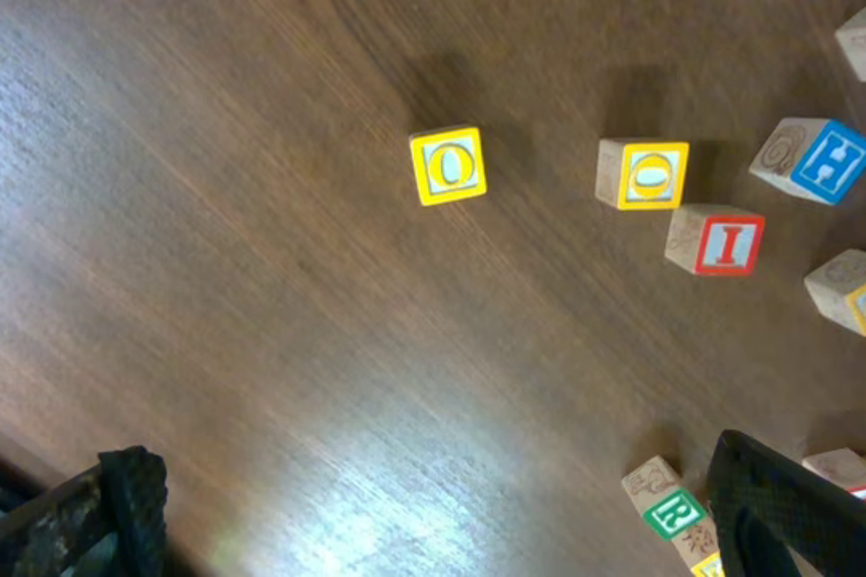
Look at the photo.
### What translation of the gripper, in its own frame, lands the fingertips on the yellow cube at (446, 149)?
Right 12 mm / up 27 mm / forward 163 mm

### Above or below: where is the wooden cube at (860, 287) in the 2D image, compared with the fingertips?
Above

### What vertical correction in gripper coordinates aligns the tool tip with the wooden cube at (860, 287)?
Down 42 mm

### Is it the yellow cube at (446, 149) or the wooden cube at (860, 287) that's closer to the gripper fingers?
The yellow cube

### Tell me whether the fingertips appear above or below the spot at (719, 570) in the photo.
Above

